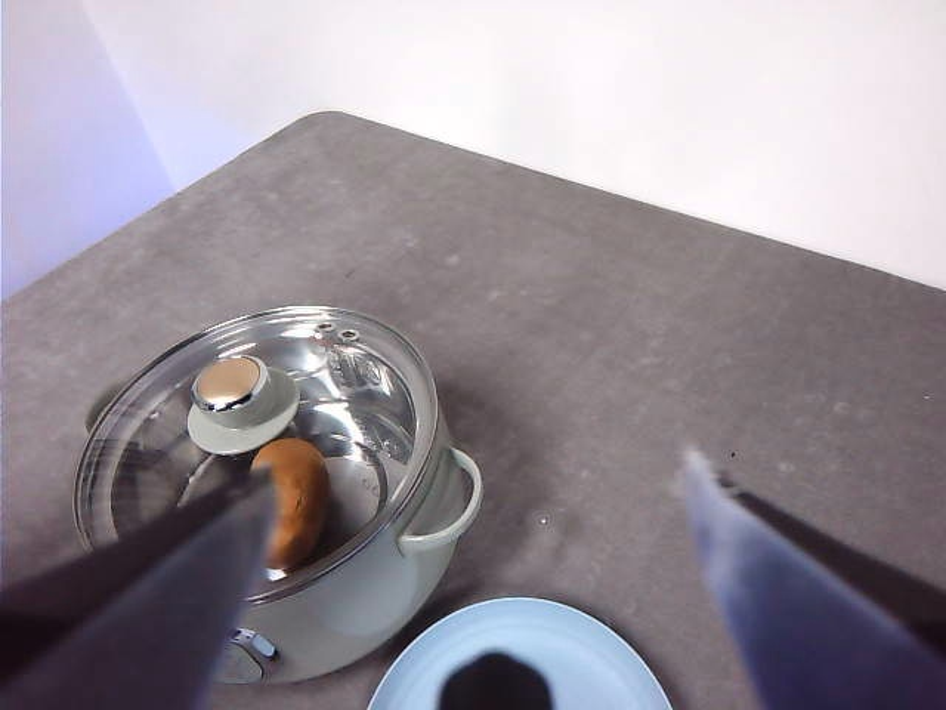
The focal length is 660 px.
1. Should you shift left or right to be lined up with the orange-brown potato at (297, 465)? Tell me briefly.
left
2. Should you shift left or right to be lined up with the light-blue plate at (593, 672)? Tell me briefly.
right
3. Should you shift left or right to be lined up with the lid at (362, 406)? Tell me briefly.
left
4. What is the up/down distance the TCP must travel in the tool frame to align with the light-blue plate at (593, 672)? Tell me briefly.
Estimate: 11.1 inches down.
5. gripper pushed 20 inches where it points... still short of the lid at (362, 406)?
nope
6. How far ahead of the fingertips, along the gripper's axis, is the orange-brown potato at (297, 465)? Tell me briefly.
Approx. 11.3 inches.
7. What is the projected distance from the fingertips to the light-blue plate at (593, 672) along the approach direction? Tell me briefly.
Approx. 8.6 inches.
